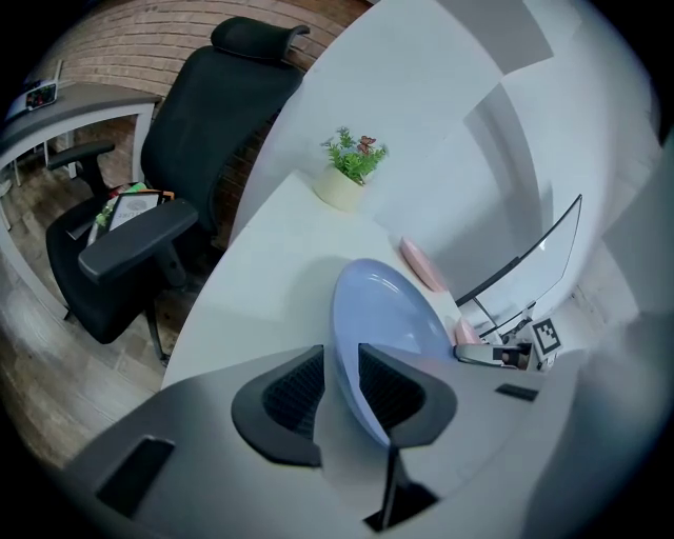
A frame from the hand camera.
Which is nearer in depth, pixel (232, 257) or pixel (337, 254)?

Pixel (232, 257)

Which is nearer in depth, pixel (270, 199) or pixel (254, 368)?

Pixel (254, 368)

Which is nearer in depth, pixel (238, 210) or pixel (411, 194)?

Pixel (238, 210)

